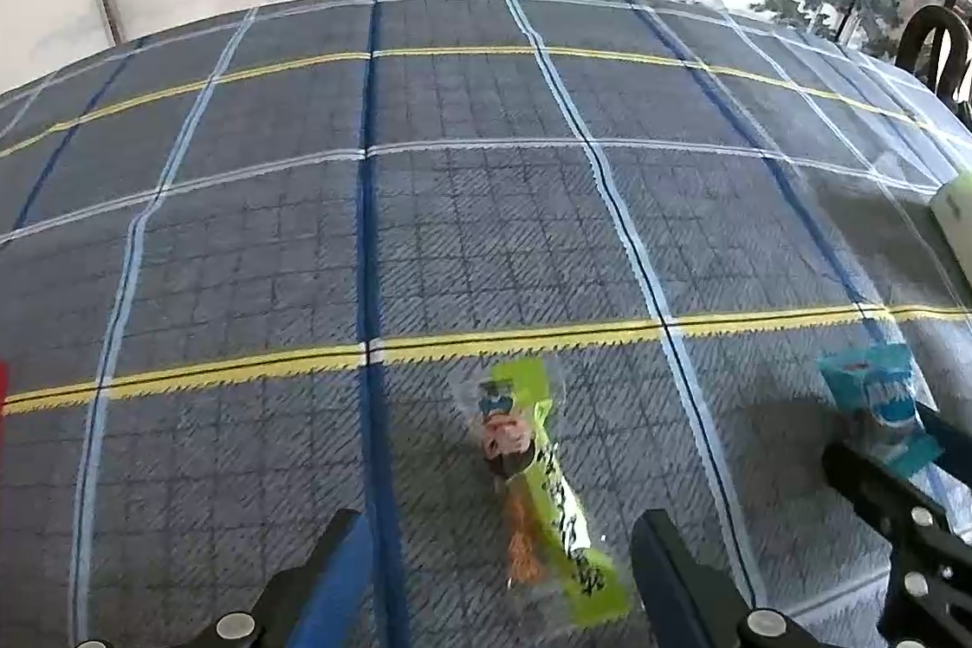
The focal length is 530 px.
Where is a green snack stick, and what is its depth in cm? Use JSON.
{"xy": [514, 398], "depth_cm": 14.9}
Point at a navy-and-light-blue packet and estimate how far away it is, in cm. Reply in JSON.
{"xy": [870, 382], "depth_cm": 15.6}
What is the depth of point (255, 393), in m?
0.16
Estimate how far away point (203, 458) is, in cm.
14.6
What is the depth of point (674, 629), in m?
0.08
